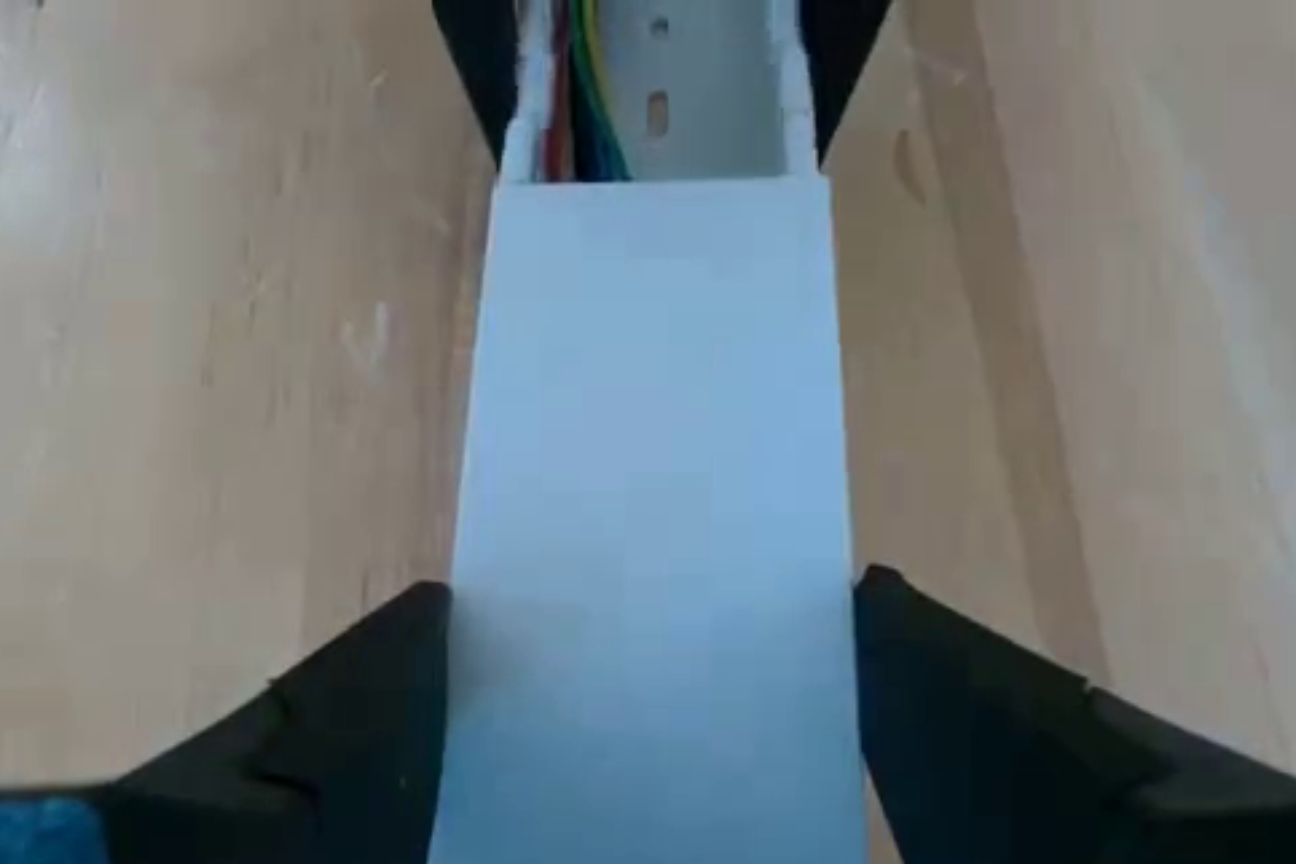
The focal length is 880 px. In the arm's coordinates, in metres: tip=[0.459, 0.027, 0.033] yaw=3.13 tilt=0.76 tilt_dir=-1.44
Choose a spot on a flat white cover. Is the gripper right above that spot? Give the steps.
Flat white cover: at (648, 537)
Where the gripper would land: (663, 633)
Offset right in the picture: about -0.001 m
Offset up in the picture: about 0.008 m
Picture right, in the arm's axes = (cos(yaw), sin(yaw)) = (cos(3.13), sin(3.13)) = (-1.000, 0.012)
Picture up, in the arm's axes = (-sin(yaw), cos(yaw)) = (-0.012, -1.000)
Move = offset right * picture right + offset up * picture up = -0.001 * (-1.000, 0.012) + 0.008 * (-0.012, -1.000) = (0.001, -0.008) m
Goal = tip + move = (0.459, 0.027) + (0.001, -0.008) = (0.460, 0.019) m
Distance to move = sqrt(0.001^2 + (-0.008)^2) = 0.008 m
Lined up (within 0.02 m)? 0.008 < 0.02, so yes
